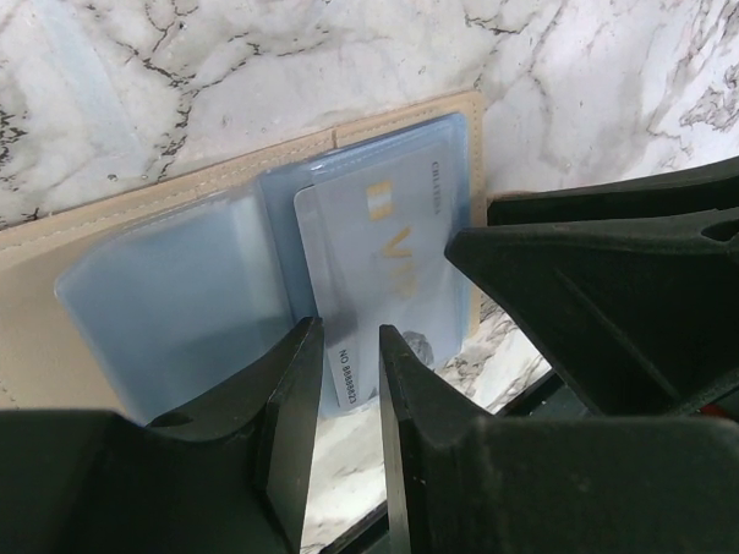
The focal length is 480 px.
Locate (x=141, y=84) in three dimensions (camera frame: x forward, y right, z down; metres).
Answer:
(0.106, -0.051, -0.043)

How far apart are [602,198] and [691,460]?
0.137 meters

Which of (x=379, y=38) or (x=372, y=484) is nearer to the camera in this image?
(x=379, y=38)

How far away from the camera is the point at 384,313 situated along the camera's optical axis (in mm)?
166

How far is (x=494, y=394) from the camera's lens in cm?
25.5

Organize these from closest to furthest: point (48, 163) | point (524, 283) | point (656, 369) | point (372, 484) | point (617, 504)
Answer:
1. point (617, 504)
2. point (48, 163)
3. point (656, 369)
4. point (524, 283)
5. point (372, 484)

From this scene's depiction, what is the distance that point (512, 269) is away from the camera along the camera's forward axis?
0.496ft

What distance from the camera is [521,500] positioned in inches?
1.21

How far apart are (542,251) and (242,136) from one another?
0.297ft

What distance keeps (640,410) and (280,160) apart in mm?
124

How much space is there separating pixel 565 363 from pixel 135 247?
126 mm

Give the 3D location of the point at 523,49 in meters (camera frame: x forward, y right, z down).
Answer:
(0.167, 0.054, -0.080)

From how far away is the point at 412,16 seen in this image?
0.452 ft

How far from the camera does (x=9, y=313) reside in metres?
0.109

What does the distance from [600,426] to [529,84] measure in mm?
169

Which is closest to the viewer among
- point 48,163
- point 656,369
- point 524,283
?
point 48,163

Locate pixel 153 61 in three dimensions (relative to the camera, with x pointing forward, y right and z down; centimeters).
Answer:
(10.6, -4.8, -4.8)

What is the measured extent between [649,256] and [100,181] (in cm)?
13.4

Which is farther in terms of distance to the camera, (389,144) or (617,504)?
(389,144)

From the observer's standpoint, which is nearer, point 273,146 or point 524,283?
point 273,146

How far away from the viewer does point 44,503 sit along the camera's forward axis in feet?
0.103

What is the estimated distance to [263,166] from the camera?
130 mm

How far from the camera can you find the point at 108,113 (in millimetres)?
105
